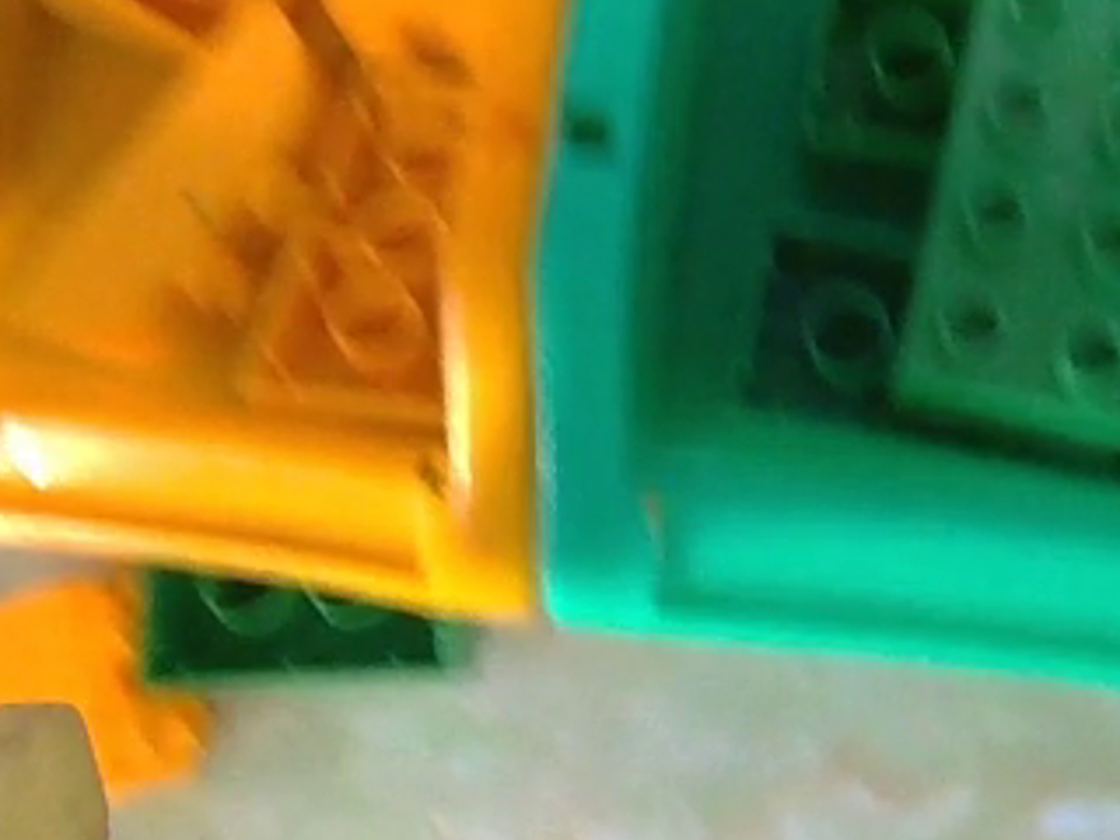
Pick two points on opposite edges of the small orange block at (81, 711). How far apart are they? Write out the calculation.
Real size ≈ 3.2 cm
Endpoints: (43, 590), (109, 800)
Size in the image = sqrt((109 - 43)^2 + (800 - 590)^2) = 220 px
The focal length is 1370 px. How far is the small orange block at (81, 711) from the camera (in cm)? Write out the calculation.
Depth = focal length * real size / size in the image = 1370 * 3.2 / 220 = 19.9 cm
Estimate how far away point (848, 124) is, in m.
0.22
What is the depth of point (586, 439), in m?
0.17
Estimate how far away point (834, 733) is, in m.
0.21
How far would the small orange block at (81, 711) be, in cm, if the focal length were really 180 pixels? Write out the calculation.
Depth = focal length * real size / size in the image = 180 * 3.2 / 220 = 2.6 cm
